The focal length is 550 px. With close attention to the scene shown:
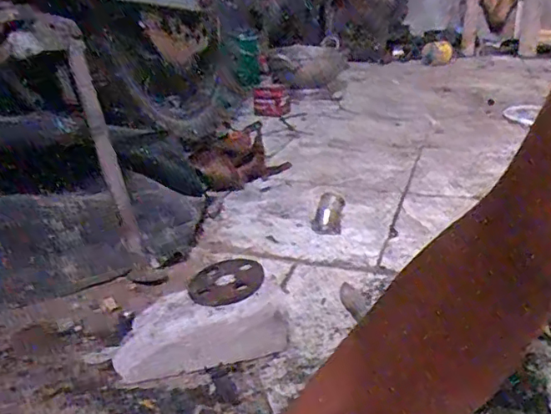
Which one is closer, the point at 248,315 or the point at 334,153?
the point at 248,315

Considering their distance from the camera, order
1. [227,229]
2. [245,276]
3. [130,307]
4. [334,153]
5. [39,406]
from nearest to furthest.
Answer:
[39,406]
[245,276]
[130,307]
[227,229]
[334,153]

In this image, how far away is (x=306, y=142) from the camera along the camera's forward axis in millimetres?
1336

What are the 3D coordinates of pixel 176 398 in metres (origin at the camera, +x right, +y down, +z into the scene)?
(-0.090, 0.175, 0.506)

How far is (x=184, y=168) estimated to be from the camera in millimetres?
937

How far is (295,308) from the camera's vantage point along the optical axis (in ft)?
2.118

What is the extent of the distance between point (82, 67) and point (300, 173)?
0.466 metres

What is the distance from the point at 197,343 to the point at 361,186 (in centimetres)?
59.6

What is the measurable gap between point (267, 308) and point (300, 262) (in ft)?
0.701

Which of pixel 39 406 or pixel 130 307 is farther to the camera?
pixel 130 307

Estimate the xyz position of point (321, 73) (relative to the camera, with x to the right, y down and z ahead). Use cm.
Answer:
(16.6, -48.0, 198.5)

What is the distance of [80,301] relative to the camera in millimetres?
641

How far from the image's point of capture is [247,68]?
1478mm

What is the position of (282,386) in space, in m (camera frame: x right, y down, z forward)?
(0.007, 0.169, 0.522)

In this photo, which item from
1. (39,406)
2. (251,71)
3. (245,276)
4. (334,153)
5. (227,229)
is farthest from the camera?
(251,71)

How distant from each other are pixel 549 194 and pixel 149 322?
1.227 feet

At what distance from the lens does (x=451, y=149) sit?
1.282 meters

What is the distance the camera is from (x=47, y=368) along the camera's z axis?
21.38 inches

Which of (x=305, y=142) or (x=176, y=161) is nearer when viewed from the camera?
(x=176, y=161)

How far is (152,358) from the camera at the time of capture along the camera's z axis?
52.2 cm

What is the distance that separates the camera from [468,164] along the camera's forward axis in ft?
3.821

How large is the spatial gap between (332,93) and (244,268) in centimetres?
160.8

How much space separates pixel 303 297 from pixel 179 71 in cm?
67.4
